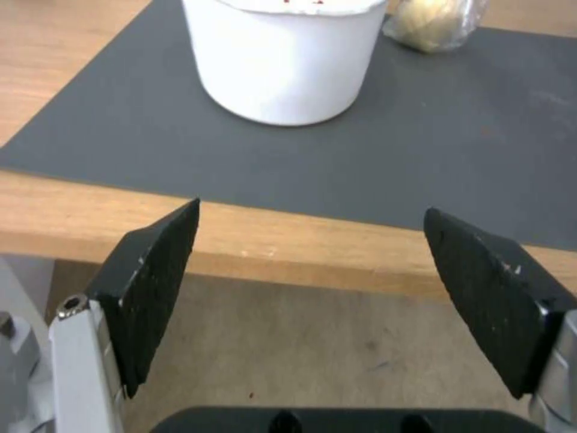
Less than 30 inches between the lens and the surface at [193, 70]?
A. No
B. Yes
B.
What distance is the surface at [377, 189] from the camera at?
A. 15.3 inches
B. 6.5 inches
C. 10.0 inches
C.
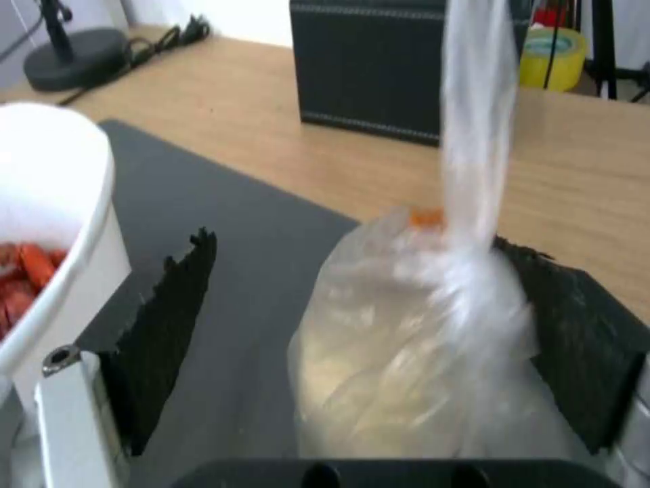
Less than 20 inches between the lens and the surface at [282, 257]?
A. Yes
B. No
A.
What distance is the surface at [187, 183] from the camera at?
A. 11.7 inches
B. 5.9 inches
C. 22.8 inches
D. 3.0 inches
A.
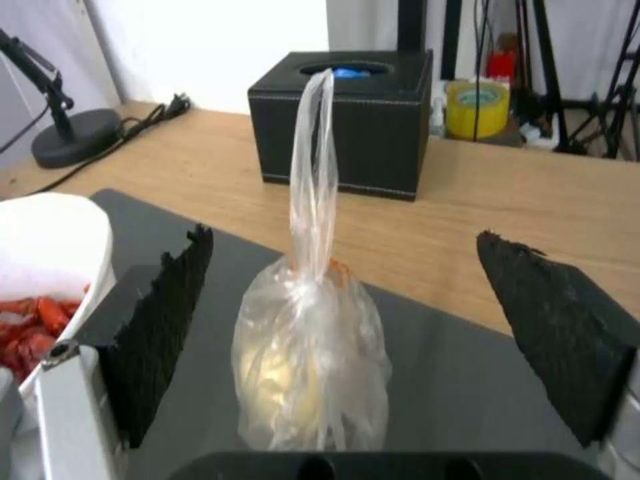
Less than 11 inches between the lens and the surface at [307, 38]?
A. Yes
B. No
B.
What distance is the surface at [528, 75] from the camera at?
A. 157.8 inches
B. 43.2 inches
C. 82.6 inches
C.
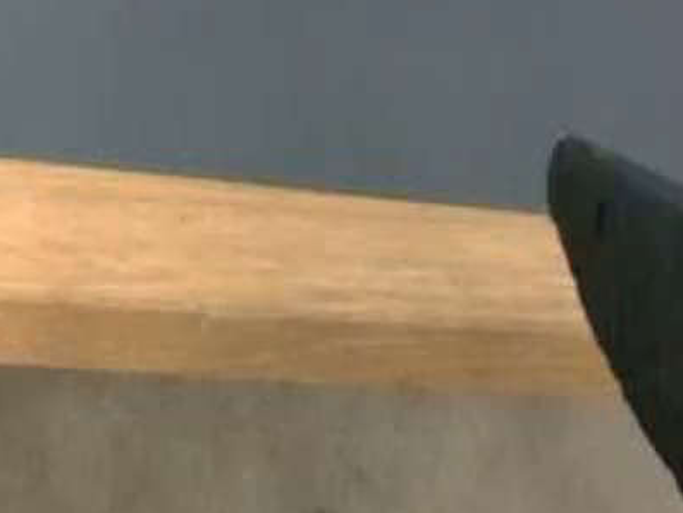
Less than 6 inches between the lens and the surface at [64, 43]?
A. No
B. Yes
A.
What distance is the surface at [90, 448] from the camera at?
A. 38.5 inches
B. 18.5 inches
A.
